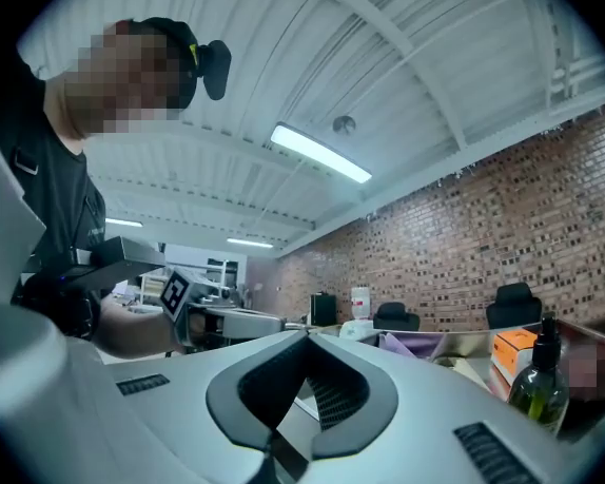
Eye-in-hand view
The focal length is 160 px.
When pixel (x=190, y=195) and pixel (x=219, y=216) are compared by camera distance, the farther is pixel (x=219, y=216).
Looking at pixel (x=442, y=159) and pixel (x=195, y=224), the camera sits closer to pixel (x=442, y=159).
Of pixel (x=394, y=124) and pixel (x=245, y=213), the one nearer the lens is pixel (x=394, y=124).
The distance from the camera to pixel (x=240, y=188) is 9.9 ft.
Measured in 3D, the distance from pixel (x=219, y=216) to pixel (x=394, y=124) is 14.4 ft.
